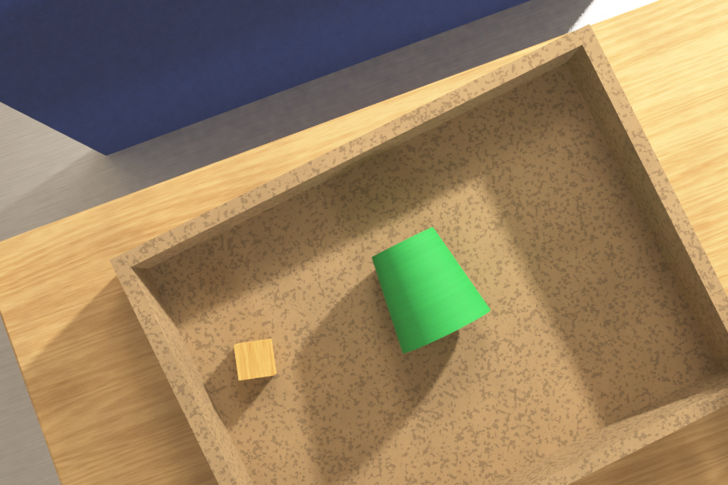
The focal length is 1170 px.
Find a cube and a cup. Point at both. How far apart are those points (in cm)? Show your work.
Cube: at (255, 359), depth ≈ 91.0 cm
Cup: at (426, 290), depth ≈ 87.0 cm
Gap across the image ≈ 14.3 cm
Depth gap = 91.0 − 87.0 = 4.0 cm
Straight-line distance = √(gap across the image² + depth gap²) = √(14.3² + 4.0²) = 14.8 cm
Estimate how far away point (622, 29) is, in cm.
95.1
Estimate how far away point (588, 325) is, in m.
0.939
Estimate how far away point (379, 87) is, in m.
1.757
